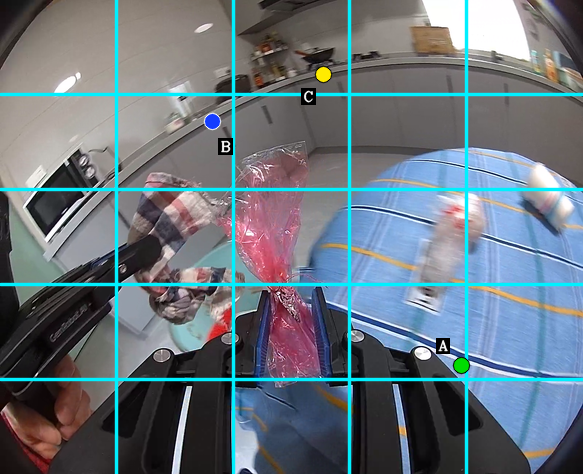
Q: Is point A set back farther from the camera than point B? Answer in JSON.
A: {"answer": false}
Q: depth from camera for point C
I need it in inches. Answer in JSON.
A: {"answer_in": 54.0}
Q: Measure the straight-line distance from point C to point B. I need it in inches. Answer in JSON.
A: {"answer_in": 37.2}
